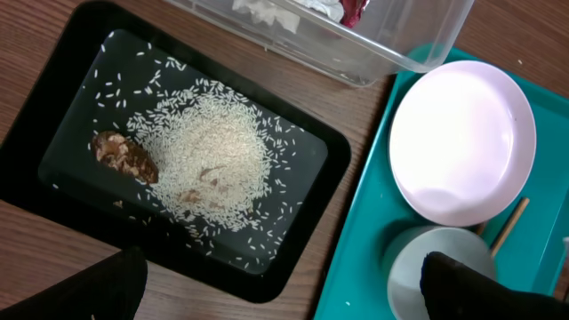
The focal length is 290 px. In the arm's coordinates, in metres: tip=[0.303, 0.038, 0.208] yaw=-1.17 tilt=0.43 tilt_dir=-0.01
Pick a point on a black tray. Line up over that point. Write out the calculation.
Black tray: at (69, 194)
Spot straight below the gripper: (248, 180)
Error right in the picture ≈ -0.171 m
Error up in the picture ≈ -0.013 m
Picture right, in the arm's axes = (cos(yaw), sin(yaw)) = (cos(-1.17), sin(-1.17)) = (0.390, -0.921)
Picture up, in the arm's axes = (-sin(yaw), cos(yaw)) = (0.921, 0.390)
Move = error right * picture right + error up * picture up = -0.171 * (0.390, -0.921) + (-0.013) * (0.921, 0.390) = (-0.079, 0.152) m
New position = tip + move = (0.303, 0.038) + (-0.079, 0.152) = (0.224, 0.190) m
Distance to move = sqrt((-0.079)^2 + 0.152^2) = 0.171 m
Already lined up (within 0.02 m)? 0.171 >= 0.02, so no
